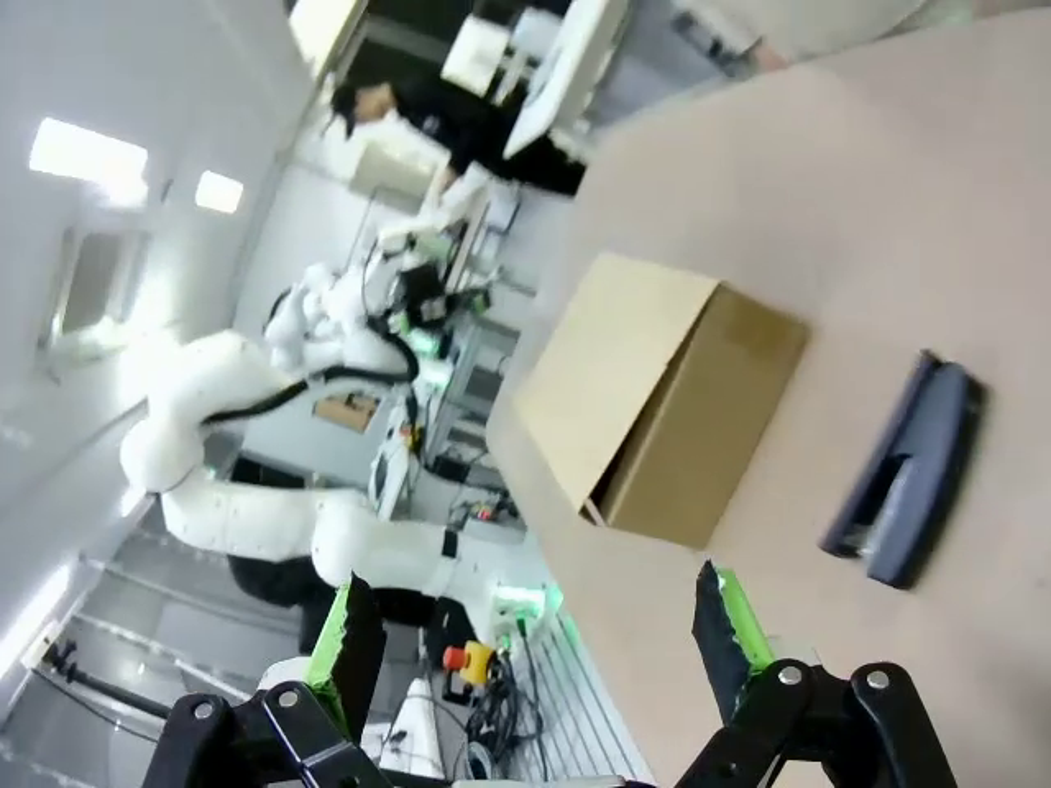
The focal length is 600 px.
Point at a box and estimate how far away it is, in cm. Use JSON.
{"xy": [647, 398], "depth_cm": 40.0}
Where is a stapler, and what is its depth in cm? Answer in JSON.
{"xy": [889, 524], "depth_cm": 26.0}
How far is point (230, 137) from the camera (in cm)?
346.2
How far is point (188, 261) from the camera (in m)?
3.562
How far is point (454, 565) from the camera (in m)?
0.906
